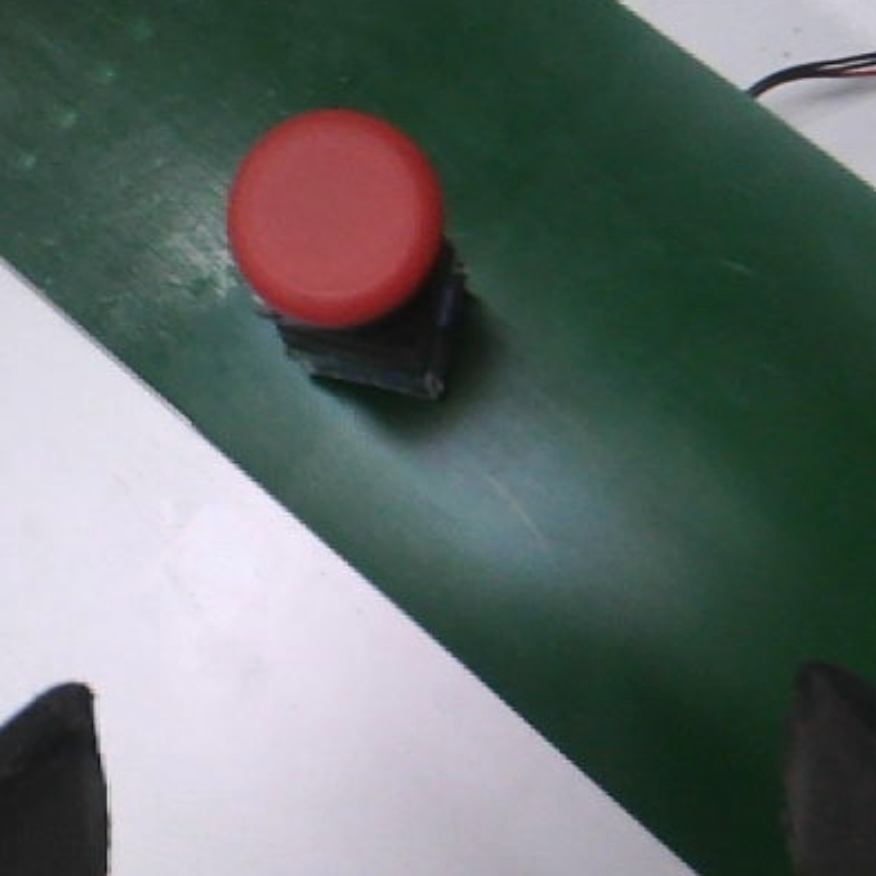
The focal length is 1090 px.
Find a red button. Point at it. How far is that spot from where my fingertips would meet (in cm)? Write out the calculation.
Where the fingertips would meet: at (467, 761), depth ≈ 11.7 cm
Red button: at (335, 206), depth ≈ 19.6 cm
Ahead = object depth - fingertip depth = 19.6 - 11.7 = 7.9 cm
Right of the fingertips ≈ -2.1 cm
Down from the fingertips ≈ -7.7 cm
Total distance = √(ahead² + right² + down²) = √(7.9² + (-2.1)² + (-7.7)²) = 11.2 cm
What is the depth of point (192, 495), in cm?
33.2
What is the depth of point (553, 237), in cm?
26.2
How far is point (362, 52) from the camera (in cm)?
27.3
